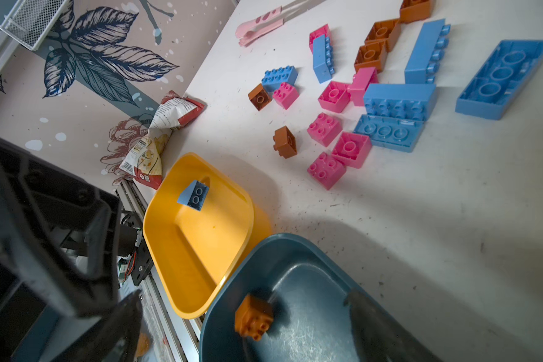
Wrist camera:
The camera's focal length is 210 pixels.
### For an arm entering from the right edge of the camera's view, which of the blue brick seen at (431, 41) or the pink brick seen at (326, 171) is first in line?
the blue brick

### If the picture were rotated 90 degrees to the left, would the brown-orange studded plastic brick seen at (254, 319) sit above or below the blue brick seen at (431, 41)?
below

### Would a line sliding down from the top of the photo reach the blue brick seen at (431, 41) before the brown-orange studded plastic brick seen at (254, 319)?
yes

